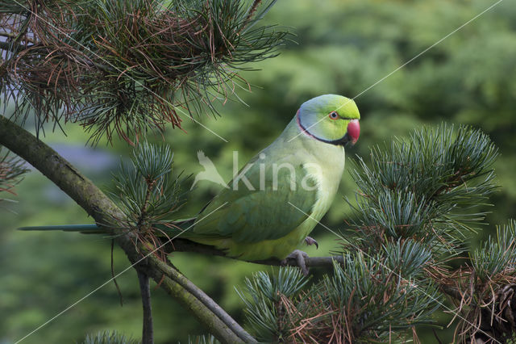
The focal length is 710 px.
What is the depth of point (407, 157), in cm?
66.5
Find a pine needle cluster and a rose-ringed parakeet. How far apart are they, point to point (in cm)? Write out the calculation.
Pine needle cluster: at (147, 191), depth ~ 64.4 cm
Rose-ringed parakeet: at (279, 186), depth ~ 77.7 cm
Gap across the image ~ 12.3 cm
Depth gap = 77.7 - 64.4 = 13.3 cm
Total distance = sqrt(gap across the image**2 + depth gap**2) = sqrt(12.3**2 + 13.3**2) = 18.1 cm
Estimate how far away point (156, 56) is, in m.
0.647
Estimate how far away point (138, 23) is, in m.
0.644
